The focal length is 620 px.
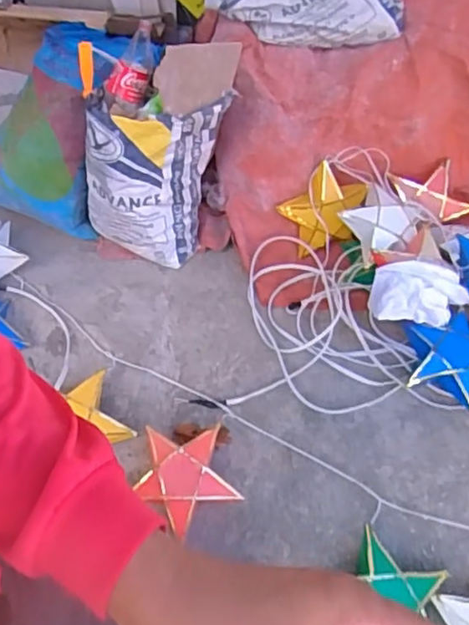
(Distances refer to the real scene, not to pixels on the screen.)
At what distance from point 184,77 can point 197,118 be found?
0.336 feet

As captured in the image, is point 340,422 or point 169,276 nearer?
point 340,422

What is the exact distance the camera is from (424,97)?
1631mm

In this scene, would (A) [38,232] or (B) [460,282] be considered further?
(A) [38,232]

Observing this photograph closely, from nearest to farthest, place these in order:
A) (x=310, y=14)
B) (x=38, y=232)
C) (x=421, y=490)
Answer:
(x=421, y=490) → (x=310, y=14) → (x=38, y=232)

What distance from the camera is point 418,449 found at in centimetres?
152.2

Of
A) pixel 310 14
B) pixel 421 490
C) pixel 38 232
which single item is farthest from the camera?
pixel 38 232

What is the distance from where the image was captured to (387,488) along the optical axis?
145.4 centimetres

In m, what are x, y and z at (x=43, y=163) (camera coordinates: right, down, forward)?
(-0.528, -0.412, 1.643)

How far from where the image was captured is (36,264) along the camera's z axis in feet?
5.601

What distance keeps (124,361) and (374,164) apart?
2.965 feet

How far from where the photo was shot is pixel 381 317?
61.85 inches

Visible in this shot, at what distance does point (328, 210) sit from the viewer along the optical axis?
1.741 metres

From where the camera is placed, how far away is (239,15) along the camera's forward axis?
1.660 metres

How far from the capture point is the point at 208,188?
1839 mm

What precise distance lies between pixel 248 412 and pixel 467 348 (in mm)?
552

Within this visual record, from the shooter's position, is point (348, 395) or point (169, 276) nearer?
point (348, 395)

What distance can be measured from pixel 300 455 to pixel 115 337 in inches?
21.69

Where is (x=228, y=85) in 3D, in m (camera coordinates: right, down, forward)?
(-0.015, -0.578, 1.531)

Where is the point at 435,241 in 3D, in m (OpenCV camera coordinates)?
(0.523, -0.191, 1.652)

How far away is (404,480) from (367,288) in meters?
0.484

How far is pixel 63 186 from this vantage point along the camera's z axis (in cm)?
165.2

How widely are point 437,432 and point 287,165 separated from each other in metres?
0.796
